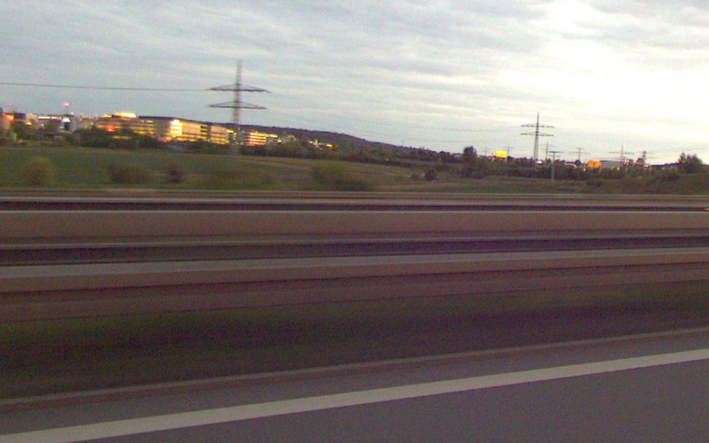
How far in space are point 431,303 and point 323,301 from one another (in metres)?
1.52

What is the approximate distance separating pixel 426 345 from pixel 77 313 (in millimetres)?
2756

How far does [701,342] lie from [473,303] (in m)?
2.42

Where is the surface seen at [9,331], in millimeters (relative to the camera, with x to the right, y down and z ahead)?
(-2698, 834, 6797)

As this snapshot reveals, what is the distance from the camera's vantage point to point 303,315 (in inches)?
285

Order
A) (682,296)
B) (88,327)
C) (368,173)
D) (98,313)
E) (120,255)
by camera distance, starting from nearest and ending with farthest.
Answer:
1. (98,313)
2. (88,327)
3. (682,296)
4. (120,255)
5. (368,173)

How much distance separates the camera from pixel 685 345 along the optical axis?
279 inches

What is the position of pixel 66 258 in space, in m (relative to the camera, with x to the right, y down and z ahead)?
(-2.98, 0.36, 8.87)

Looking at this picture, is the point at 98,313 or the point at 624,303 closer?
the point at 98,313

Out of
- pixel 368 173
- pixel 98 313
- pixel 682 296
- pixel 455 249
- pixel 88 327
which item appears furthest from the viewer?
pixel 368 173

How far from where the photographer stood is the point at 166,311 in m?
6.18

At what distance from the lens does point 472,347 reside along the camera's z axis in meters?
6.73

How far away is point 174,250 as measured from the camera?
9.25 meters

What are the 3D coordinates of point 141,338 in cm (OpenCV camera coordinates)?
(-165, 89, 658)

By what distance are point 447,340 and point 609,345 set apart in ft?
5.19

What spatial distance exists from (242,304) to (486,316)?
8.67 feet

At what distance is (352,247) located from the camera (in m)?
9.97

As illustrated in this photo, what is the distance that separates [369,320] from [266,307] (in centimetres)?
104

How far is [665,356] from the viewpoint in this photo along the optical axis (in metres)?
6.66

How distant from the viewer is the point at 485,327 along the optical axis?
7417mm

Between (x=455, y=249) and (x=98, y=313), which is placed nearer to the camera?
(x=98, y=313)

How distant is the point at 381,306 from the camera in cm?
722

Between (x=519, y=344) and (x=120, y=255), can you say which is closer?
(x=519, y=344)
